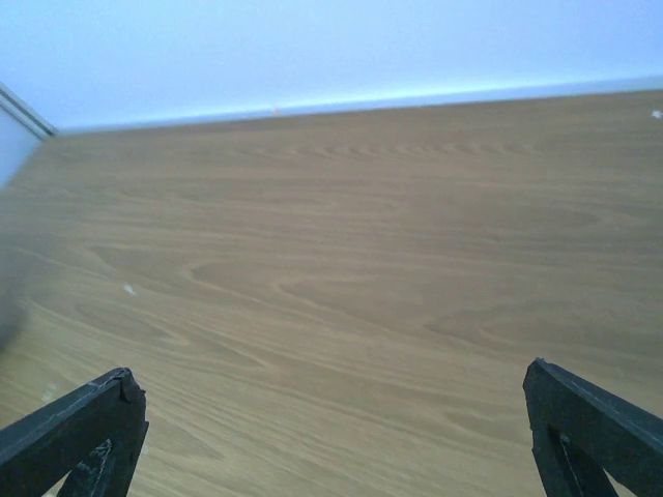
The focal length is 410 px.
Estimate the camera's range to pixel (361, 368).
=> 12 in
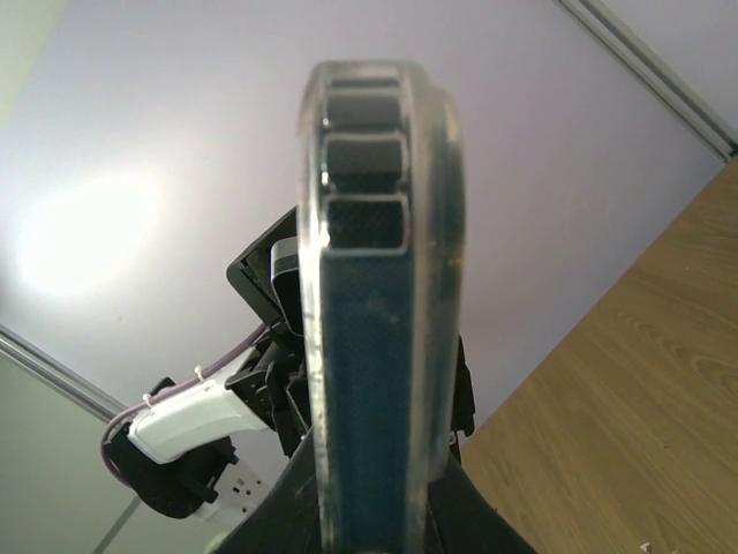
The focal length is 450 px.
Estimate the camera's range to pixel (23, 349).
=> 32 in
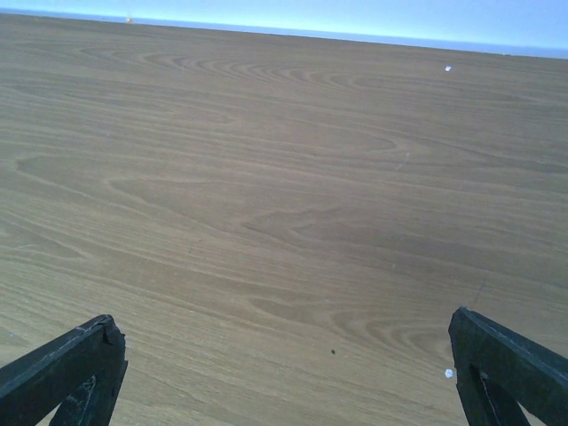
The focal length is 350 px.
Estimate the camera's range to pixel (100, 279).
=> 11 in
